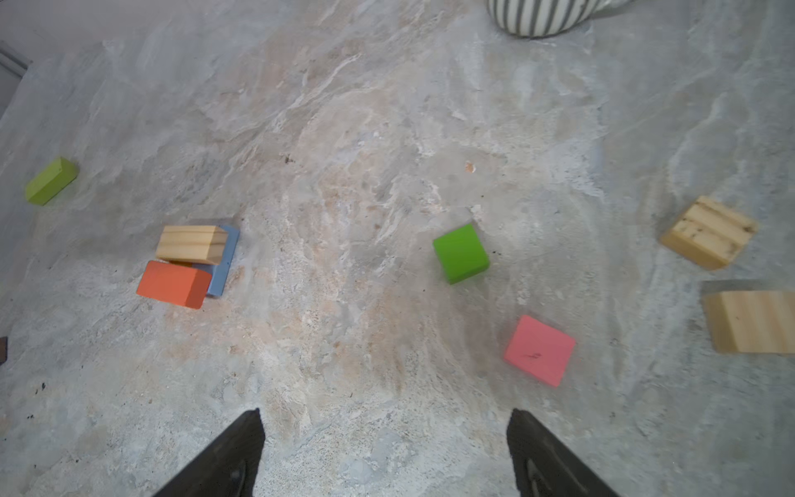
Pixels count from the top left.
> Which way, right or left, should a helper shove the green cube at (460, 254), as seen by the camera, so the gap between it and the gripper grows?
right
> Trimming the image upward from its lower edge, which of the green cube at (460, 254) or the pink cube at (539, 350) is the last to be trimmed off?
the green cube
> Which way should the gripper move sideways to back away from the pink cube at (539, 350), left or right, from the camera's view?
left
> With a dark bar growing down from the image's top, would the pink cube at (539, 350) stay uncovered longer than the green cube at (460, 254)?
yes
